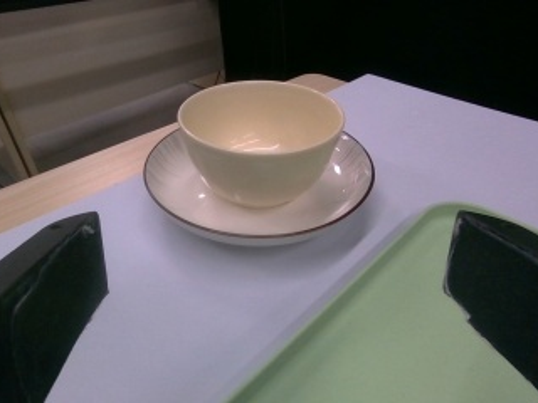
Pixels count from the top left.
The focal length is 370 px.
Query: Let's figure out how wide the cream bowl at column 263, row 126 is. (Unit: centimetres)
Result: Approximately 9.6 cm.
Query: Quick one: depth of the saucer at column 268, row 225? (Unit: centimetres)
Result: Approximately 27.0 cm.
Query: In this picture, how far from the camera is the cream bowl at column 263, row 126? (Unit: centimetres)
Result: Approximately 32.2 cm.
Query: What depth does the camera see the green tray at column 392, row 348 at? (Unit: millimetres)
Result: Approximately 194 mm.
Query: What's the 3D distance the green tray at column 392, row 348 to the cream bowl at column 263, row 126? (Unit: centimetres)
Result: Approximately 20.3 cm.
